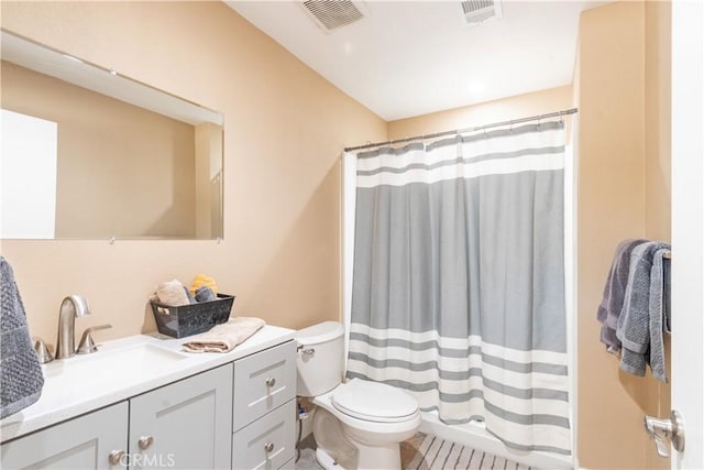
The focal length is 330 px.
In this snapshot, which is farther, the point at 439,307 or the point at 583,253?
the point at 439,307

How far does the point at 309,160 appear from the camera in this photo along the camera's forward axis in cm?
224

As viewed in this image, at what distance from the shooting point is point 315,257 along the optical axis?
229 centimetres

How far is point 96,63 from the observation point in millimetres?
1215

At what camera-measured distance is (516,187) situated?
193 cm

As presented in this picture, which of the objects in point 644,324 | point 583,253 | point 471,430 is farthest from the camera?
point 471,430

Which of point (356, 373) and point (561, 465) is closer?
point (561, 465)

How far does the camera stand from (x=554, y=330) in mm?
1823

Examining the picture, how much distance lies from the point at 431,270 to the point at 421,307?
0.85ft

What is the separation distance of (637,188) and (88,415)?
2.22m

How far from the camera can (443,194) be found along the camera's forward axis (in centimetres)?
217

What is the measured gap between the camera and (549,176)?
72.2 inches

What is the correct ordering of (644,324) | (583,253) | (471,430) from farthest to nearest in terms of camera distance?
(471,430)
(583,253)
(644,324)

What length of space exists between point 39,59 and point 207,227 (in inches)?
31.8

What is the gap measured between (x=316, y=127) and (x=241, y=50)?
0.68 metres

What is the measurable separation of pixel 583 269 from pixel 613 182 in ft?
1.45

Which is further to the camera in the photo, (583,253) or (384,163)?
(384,163)

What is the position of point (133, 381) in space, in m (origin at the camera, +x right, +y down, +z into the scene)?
(-0.60, 0.40, 0.90)

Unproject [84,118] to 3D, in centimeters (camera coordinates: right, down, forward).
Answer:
(-98, -43, 121)

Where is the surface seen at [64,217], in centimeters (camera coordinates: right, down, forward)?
(-100, -6, 114)

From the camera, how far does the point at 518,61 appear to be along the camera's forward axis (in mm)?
2146

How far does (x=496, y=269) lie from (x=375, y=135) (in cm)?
170

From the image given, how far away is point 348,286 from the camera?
2.57 metres
